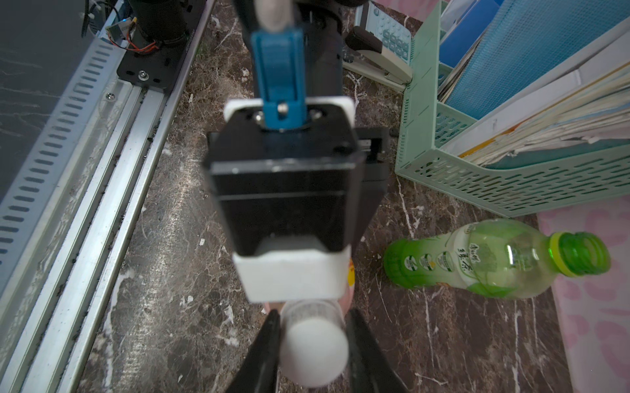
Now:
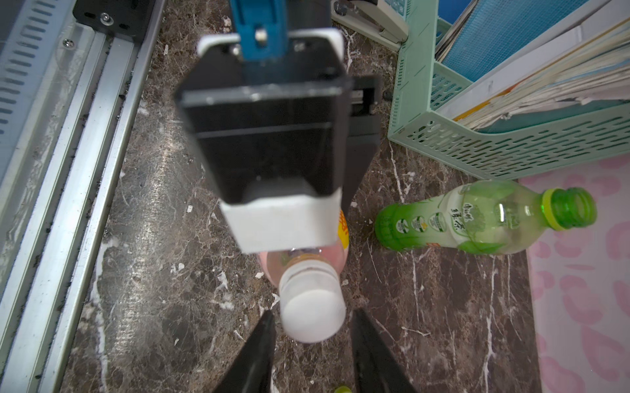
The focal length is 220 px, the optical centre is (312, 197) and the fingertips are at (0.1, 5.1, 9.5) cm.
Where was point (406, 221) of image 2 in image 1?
[414, 258]
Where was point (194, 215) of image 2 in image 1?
[205, 248]
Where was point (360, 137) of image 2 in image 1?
[369, 183]
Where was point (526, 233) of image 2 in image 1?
[538, 276]
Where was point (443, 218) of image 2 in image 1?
[451, 257]
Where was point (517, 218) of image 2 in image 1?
[529, 260]
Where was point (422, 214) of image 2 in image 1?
[430, 252]
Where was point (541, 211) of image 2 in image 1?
[550, 255]
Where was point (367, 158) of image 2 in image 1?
[376, 202]
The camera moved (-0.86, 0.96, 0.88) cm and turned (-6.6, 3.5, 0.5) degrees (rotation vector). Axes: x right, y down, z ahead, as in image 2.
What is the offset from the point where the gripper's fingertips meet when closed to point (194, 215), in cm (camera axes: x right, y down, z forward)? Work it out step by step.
Match in image 1: (205, 248)
Lens distortion: small
Corrected for the turn = (205, 248) rotated by (6.6, -3.5, -0.5) degrees = (191, 224)
Shift in y = 224 - 215 = 9 px, too small to triangulate
Depth: about 27.6 cm
Right of the camera = (x - centre x) * depth / focal length = (194 - 312) * 27.6 / 220 = -14.8 cm
Down from the camera = (y - centre y) * depth / focal length = (215 - 197) * 27.6 / 220 = 2.3 cm
Offset = (right, down, depth) - fingertips = (-14.8, 2.3, 27.6) - (0.1, 5.1, 9.5) = (-14.9, -2.8, 18.1) cm
Is that point where the fingertips would close? no
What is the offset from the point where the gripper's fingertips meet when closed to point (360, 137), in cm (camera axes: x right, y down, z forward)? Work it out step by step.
Match in image 1: (369, 183)
Lens distortion: small, but non-square pixels can throw off triangulation
Depth: about 12.1 cm
Right of the camera: about 2.6 cm
Down from the camera: about -3.1 cm
Offset = (right, down, depth) - fingertips = (2.6, -3.1, 12.1) - (0.1, 5.1, 9.5) = (2.5, -8.2, 2.6) cm
Is that point where the fingertips would close? no
